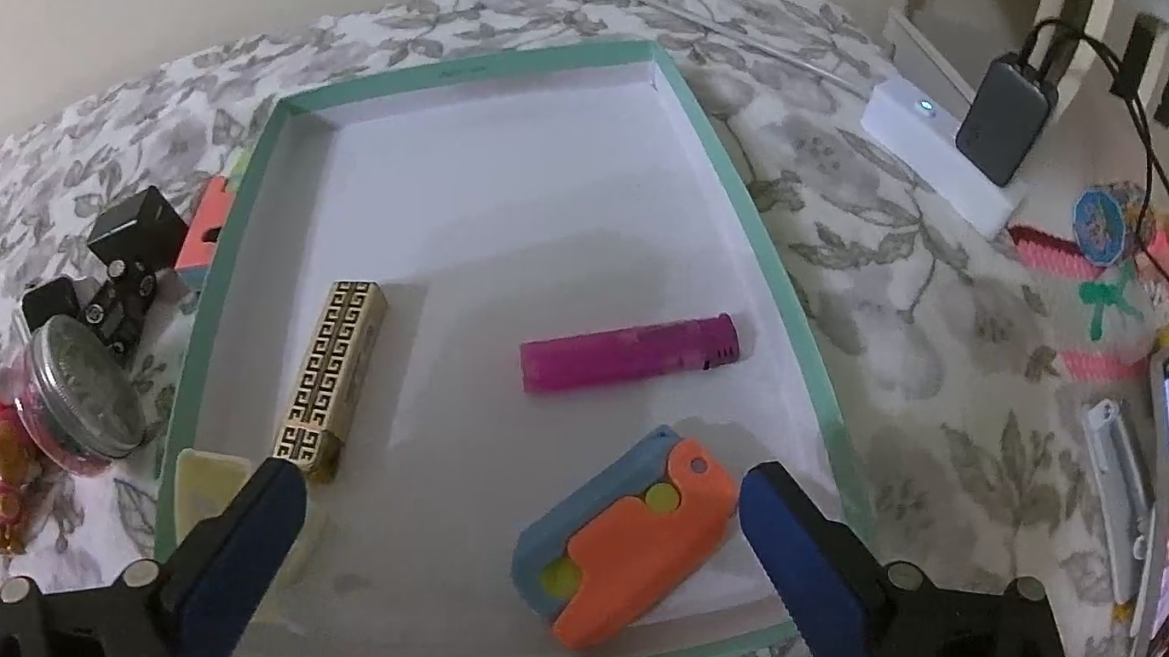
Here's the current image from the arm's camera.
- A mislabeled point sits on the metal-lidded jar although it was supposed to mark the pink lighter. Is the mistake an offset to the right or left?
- Left.
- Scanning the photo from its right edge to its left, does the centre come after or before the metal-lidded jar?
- Before.
